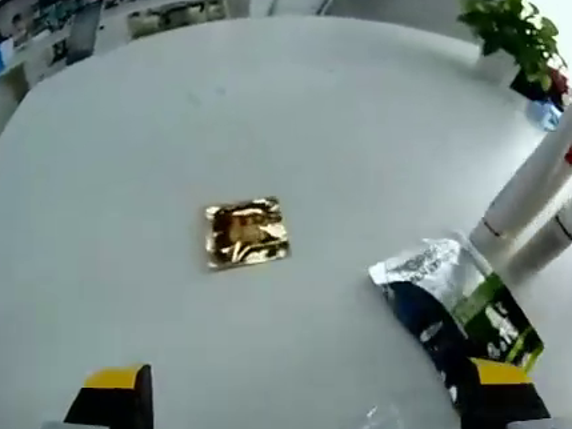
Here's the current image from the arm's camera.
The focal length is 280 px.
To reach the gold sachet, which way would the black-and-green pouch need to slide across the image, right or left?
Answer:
left
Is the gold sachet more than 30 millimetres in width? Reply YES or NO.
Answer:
YES
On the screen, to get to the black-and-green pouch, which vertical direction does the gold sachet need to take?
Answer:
down
